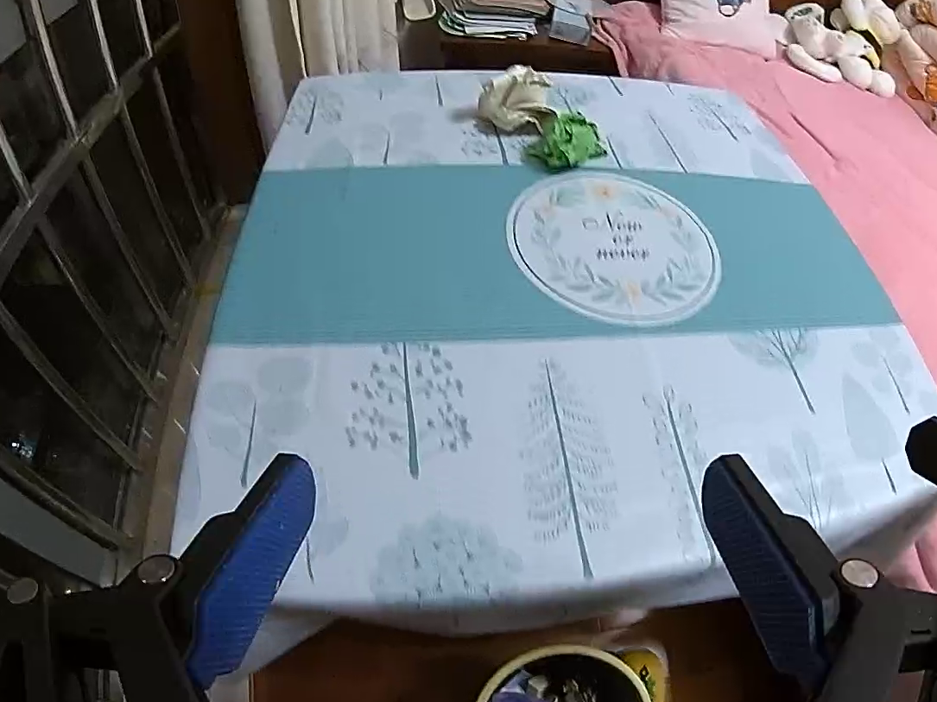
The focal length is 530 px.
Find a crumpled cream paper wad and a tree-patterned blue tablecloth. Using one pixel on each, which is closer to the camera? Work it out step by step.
Crumpled cream paper wad: at (511, 98), depth ≈ 56.7 cm
Tree-patterned blue tablecloth: at (419, 270), depth ≈ 43.5 cm
Comparison: 43.5 < 56.7
Closer to the camera: tree-patterned blue tablecloth
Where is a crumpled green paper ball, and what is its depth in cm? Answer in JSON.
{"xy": [563, 142], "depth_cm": 51.6}
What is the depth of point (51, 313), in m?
0.425
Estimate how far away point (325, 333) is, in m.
0.388
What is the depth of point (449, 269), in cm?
43.7
